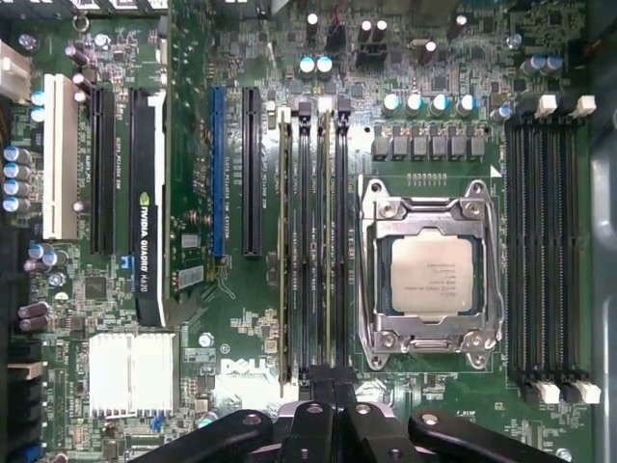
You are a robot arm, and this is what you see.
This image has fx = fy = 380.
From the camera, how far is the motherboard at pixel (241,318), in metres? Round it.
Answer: 0.21 m
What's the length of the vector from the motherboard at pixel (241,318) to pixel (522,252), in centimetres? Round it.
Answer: 16 cm
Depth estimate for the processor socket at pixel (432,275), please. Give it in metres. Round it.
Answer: 0.20 m
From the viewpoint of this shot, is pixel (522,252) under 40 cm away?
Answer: Yep
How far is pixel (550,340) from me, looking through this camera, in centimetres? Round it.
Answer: 20 cm
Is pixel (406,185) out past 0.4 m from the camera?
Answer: Nope
